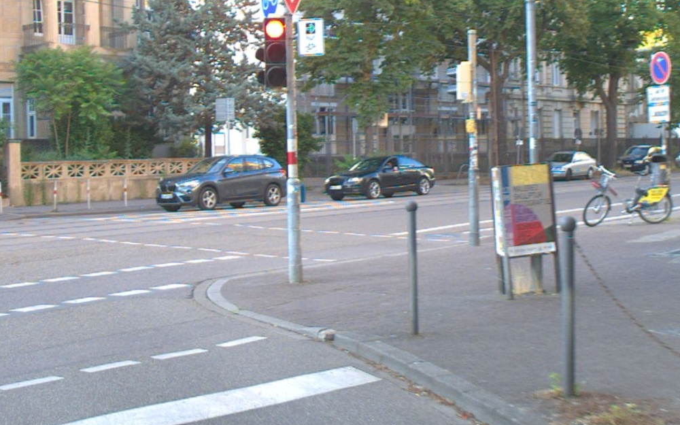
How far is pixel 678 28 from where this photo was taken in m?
57.3

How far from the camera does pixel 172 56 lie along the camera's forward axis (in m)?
41.8

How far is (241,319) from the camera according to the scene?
10698 mm

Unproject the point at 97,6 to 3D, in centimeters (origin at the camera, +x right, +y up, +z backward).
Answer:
(-965, 783, -4354)

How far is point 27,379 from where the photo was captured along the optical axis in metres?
7.88

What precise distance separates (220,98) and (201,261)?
25704 millimetres

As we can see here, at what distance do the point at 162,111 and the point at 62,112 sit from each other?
5385 millimetres

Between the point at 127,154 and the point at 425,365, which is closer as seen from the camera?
the point at 425,365

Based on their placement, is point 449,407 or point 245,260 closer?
point 449,407

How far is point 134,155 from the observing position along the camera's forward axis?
141ft

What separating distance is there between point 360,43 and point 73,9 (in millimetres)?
11967

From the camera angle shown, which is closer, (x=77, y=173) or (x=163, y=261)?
(x=163, y=261)

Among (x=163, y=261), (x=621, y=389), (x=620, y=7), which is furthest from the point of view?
(x=620, y=7)

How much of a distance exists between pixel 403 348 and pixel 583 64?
5467 cm

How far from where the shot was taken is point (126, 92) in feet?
137

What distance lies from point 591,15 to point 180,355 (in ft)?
166

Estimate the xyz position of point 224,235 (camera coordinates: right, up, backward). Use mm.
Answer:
(-2287, -429, -21720)

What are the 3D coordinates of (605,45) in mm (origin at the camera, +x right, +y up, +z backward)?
(14195, 8502, -58061)

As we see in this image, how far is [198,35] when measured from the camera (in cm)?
4264

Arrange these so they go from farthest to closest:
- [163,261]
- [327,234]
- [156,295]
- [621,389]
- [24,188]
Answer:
[24,188] → [327,234] → [163,261] → [156,295] → [621,389]

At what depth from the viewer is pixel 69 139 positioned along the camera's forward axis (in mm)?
39627

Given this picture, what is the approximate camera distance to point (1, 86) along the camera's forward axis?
42471 millimetres

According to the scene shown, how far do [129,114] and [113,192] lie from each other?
4.63 meters
